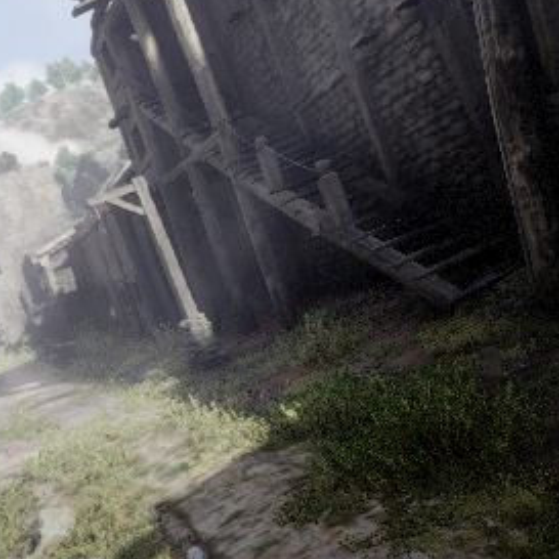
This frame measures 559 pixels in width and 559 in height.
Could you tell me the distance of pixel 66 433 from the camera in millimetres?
12658

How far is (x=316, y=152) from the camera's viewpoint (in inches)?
661

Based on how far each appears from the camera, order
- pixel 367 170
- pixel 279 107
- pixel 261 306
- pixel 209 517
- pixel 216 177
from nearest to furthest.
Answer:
pixel 209 517 → pixel 367 170 → pixel 279 107 → pixel 261 306 → pixel 216 177

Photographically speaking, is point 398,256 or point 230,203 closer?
point 398,256

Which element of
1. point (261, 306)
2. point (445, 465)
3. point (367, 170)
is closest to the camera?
point (445, 465)

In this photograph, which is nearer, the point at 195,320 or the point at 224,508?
the point at 224,508

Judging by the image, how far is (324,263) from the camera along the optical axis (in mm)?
18554

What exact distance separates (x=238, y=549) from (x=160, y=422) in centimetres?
558

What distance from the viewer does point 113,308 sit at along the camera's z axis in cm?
3052

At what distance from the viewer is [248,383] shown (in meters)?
12.1

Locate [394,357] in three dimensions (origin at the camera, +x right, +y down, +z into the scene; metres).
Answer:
(1.64, 1.22, 10.49)

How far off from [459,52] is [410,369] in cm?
632

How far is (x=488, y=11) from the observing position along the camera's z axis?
8.98 metres

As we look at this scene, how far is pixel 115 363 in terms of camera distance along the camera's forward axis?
2047 centimetres

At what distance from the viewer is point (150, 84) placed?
66.9ft

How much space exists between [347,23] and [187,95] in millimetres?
6913

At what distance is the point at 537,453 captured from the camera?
222 inches

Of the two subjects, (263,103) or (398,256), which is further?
(263,103)

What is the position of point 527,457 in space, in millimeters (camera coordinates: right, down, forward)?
(1893, 1436, 5630)

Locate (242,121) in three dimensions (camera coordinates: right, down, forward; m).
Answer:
(-1.18, -4.42, 19.17)

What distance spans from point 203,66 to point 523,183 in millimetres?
9328

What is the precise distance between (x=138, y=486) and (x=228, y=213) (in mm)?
16900

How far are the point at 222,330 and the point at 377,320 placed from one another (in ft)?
25.7
